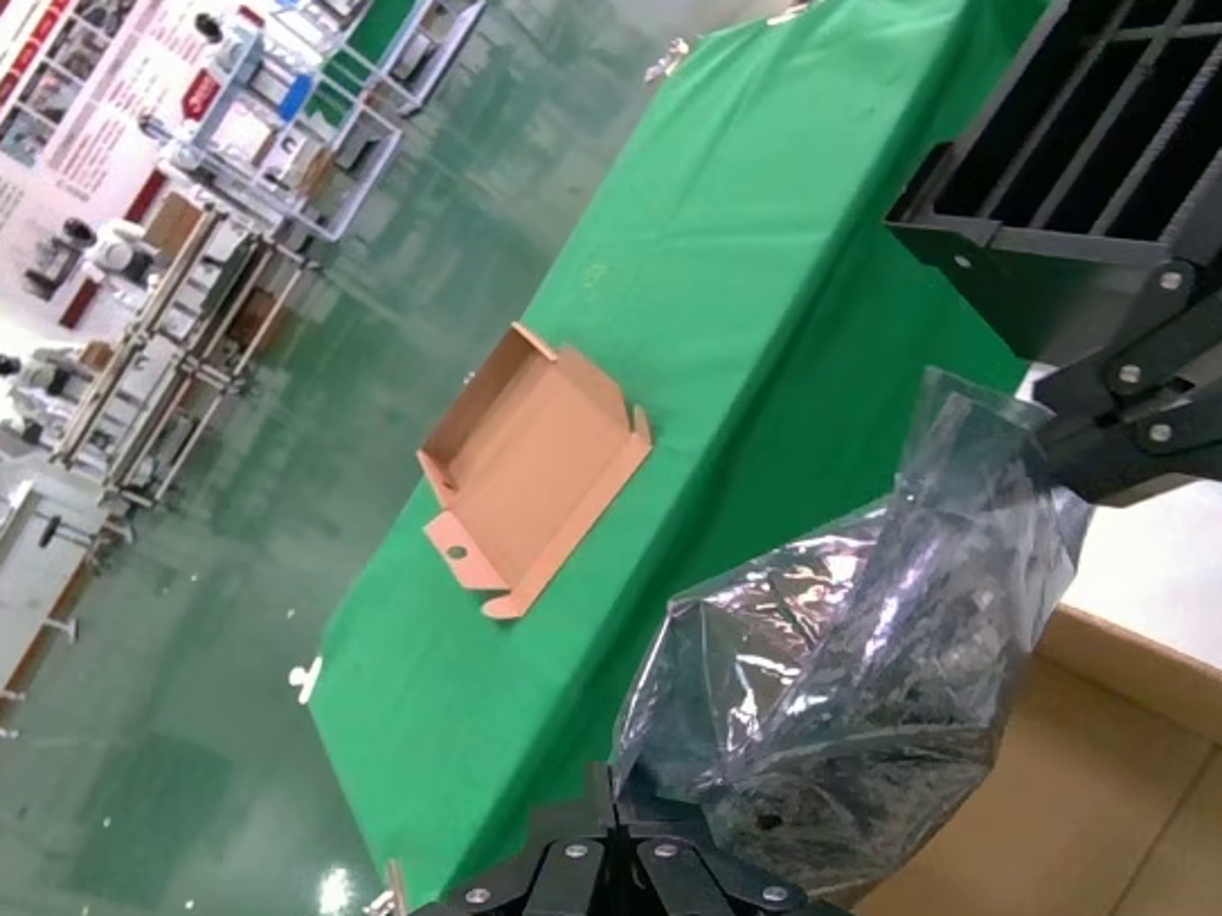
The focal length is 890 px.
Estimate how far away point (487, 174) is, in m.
5.103
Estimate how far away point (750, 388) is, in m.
0.884
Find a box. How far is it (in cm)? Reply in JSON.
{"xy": [541, 444], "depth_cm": 108.3}
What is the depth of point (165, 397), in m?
6.593
